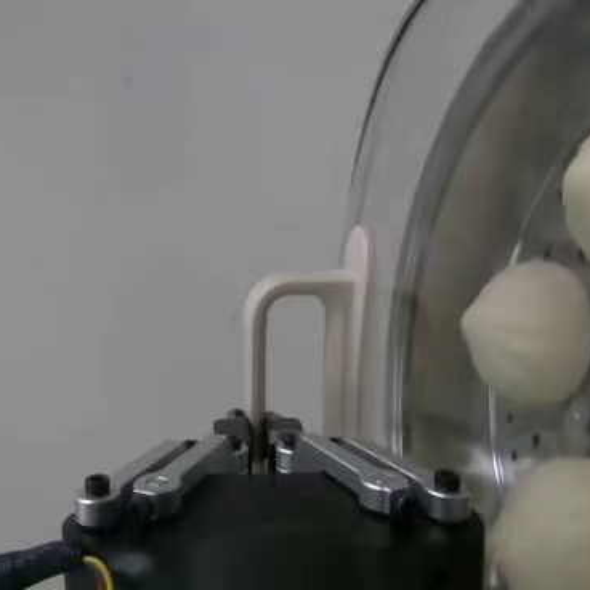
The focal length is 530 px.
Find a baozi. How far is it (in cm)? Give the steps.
Position in the image: (531, 327)
Edges: (510, 266), (555, 403)
Span in the image = √((555 − 510)² + (403 − 266)²) = 144 px
Actual span ≈ 7.7 cm
Distance from the camera = focal length × actual span / span in the image = 530 × 7.7 / 144 = 28.3 cm
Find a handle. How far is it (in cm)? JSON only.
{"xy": [290, 327], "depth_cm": 55.0}
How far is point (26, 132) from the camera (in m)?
0.516
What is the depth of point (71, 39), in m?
0.502
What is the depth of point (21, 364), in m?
0.556
